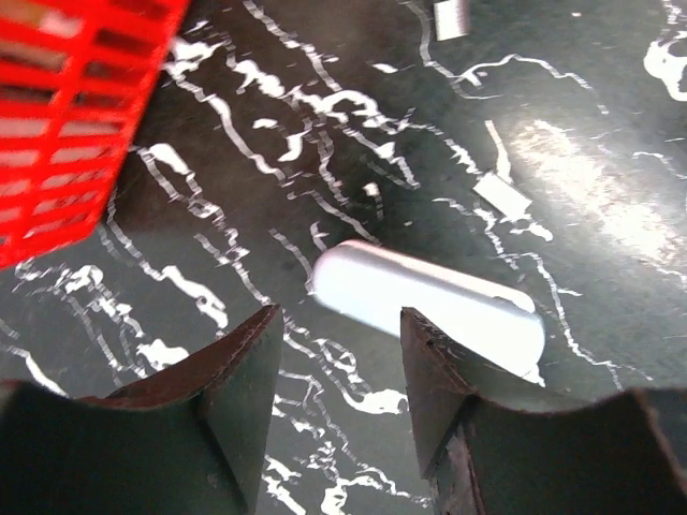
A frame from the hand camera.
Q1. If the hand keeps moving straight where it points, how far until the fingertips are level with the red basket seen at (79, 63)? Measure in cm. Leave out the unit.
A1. 9.0

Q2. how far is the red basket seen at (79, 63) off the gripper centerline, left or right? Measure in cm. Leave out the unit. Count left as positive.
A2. 10.8

